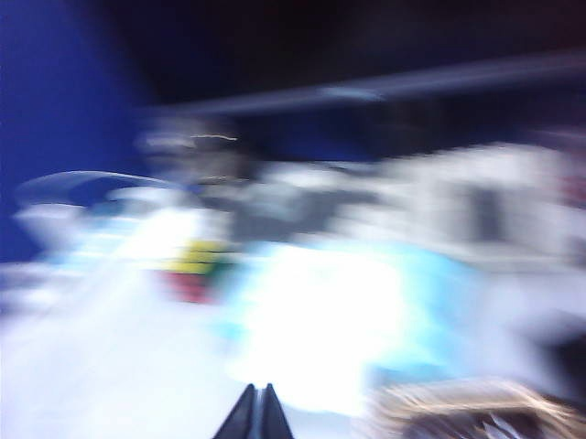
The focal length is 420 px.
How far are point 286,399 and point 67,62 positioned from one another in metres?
0.61

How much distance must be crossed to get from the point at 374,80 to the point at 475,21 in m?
0.10

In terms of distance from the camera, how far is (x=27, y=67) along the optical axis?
2.021 ft

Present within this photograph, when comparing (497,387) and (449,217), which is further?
(449,217)

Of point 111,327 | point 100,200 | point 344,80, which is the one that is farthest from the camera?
point 100,200

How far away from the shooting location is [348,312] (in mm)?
394

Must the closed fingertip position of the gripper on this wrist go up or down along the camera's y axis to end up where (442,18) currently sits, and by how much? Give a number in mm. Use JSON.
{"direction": "up", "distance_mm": 190}

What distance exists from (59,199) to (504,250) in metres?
0.65

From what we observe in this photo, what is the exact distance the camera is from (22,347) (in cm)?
59.9

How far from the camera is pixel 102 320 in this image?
1.900 ft

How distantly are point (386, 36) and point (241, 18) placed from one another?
147 mm

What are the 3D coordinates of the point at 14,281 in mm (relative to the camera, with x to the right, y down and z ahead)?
(-444, 99, 653)

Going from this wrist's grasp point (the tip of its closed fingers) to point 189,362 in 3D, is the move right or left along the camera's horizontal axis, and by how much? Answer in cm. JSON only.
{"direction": "left", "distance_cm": 11.1}

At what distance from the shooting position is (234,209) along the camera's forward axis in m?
0.60

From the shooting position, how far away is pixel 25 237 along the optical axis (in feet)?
2.15

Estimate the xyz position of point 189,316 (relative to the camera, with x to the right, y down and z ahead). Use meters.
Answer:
(-0.137, 0.124, 0.523)

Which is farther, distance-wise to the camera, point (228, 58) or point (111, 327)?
point (111, 327)

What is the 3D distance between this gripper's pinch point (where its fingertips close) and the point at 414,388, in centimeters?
28.7

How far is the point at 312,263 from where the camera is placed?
443 millimetres

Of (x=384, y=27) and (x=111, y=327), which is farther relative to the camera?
(x=111, y=327)

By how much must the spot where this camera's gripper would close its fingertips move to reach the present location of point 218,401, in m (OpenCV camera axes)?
(-0.070, 0.144, 0.316)

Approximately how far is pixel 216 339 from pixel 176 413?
0.281 ft

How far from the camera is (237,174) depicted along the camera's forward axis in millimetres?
664

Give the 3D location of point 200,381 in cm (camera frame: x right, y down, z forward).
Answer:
(-10.3, 17.2, 43.9)

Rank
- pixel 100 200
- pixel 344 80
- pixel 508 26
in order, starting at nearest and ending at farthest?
pixel 508 26 → pixel 344 80 → pixel 100 200

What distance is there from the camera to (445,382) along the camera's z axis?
34.1 centimetres

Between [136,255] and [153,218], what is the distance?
2.67 inches
